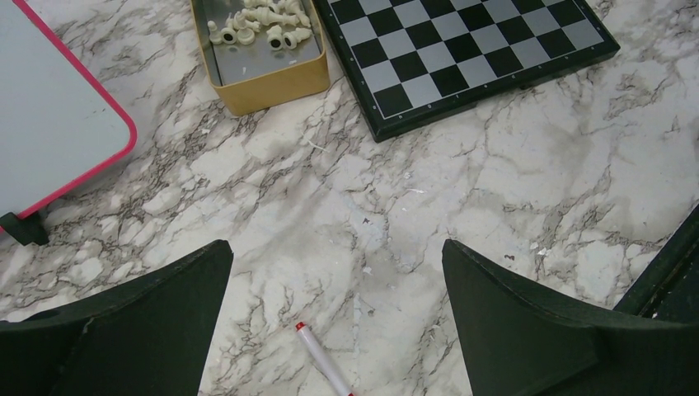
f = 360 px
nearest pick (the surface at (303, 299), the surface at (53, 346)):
The surface at (53, 346)
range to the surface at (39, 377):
5.8 cm
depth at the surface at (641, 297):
31.5 cm
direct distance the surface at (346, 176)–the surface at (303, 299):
12.4 cm
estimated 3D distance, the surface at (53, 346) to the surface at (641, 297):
40.6 cm
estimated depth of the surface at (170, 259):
33.6 cm
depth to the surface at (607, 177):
35.0 cm
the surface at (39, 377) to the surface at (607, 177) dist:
42.4 cm
